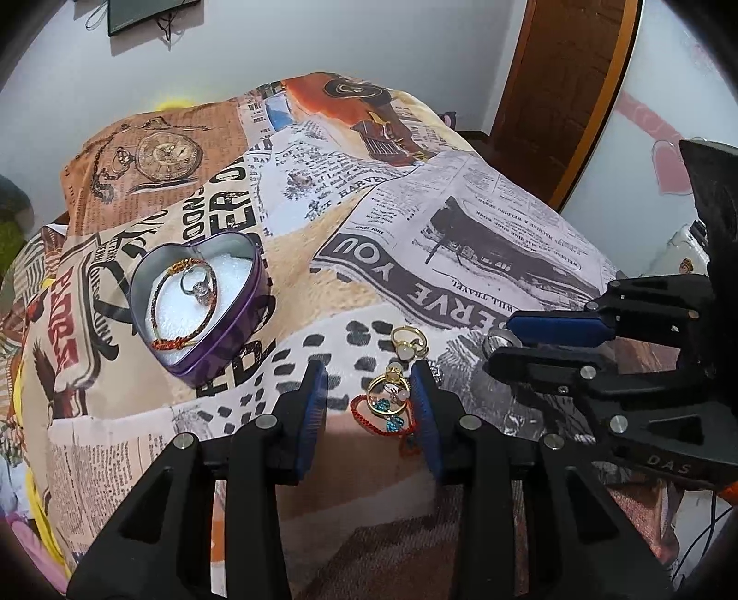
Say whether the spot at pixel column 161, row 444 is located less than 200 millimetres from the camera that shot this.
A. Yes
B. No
A
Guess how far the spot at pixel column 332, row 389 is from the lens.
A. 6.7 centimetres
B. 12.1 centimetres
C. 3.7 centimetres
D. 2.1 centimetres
B
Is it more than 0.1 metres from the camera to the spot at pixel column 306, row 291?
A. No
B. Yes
B
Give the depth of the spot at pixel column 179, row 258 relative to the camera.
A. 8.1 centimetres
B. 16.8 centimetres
B
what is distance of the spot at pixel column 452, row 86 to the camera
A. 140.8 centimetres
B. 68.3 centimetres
A
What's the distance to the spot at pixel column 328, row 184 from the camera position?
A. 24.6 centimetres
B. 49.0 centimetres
A
